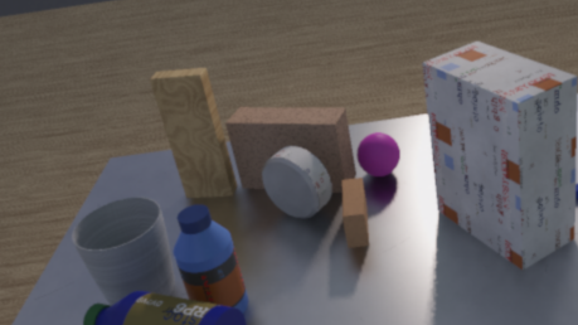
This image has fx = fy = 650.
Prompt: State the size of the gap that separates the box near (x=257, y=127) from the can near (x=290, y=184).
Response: around 1.3 cm

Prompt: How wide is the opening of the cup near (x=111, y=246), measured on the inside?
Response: around 8.7 cm

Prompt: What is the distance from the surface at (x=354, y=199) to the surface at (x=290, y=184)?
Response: around 8.2 cm

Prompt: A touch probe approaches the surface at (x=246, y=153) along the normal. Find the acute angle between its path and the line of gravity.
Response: around 90°

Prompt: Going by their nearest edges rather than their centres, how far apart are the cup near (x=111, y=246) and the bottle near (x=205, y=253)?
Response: around 2.9 cm

